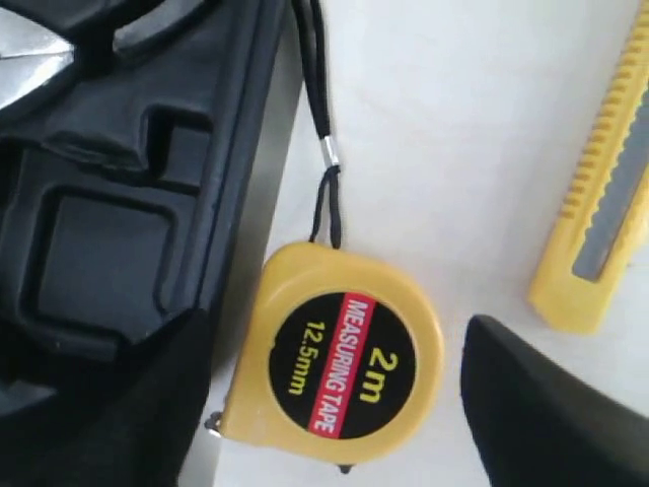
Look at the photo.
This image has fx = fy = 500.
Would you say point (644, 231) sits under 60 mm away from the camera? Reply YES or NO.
NO.

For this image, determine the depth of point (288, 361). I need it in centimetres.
About 14.0 cm.

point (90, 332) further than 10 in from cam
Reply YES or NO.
NO.

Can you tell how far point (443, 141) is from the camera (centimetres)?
The camera is 15.8 cm from point (443, 141).

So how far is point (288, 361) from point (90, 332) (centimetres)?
Around 6.5 cm.

